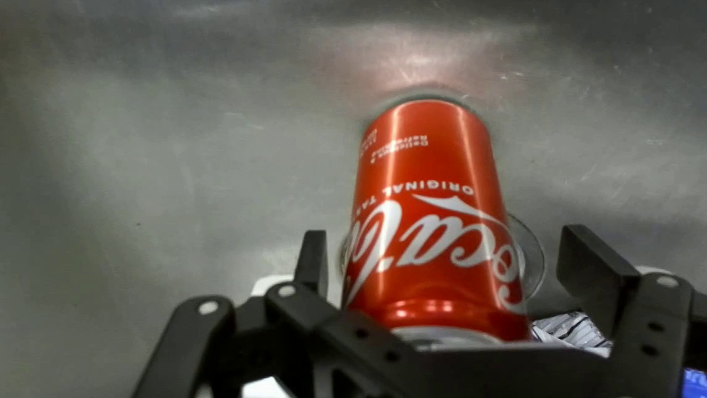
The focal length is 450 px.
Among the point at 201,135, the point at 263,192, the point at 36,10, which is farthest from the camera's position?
the point at 263,192

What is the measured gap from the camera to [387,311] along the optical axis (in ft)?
0.392

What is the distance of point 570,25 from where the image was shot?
0.157m

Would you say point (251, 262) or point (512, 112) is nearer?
point (512, 112)

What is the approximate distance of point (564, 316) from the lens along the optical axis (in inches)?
10.20

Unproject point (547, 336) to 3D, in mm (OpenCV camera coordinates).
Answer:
(111, 78, 255)

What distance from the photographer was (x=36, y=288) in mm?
182

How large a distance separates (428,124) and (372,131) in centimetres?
2.6

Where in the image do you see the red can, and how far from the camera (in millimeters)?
[432,225], 132 millimeters

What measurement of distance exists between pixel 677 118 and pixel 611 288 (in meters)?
0.096

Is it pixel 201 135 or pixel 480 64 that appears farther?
pixel 201 135

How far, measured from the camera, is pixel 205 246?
249 millimetres

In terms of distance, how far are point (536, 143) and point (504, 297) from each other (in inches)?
3.66

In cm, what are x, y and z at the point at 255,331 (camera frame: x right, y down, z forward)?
(-2.3, 3.2, 10.8)

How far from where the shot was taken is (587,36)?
0.521 feet

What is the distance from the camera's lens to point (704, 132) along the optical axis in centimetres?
17.9

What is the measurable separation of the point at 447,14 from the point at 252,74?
7.8 centimetres

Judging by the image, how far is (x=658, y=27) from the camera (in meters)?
0.154
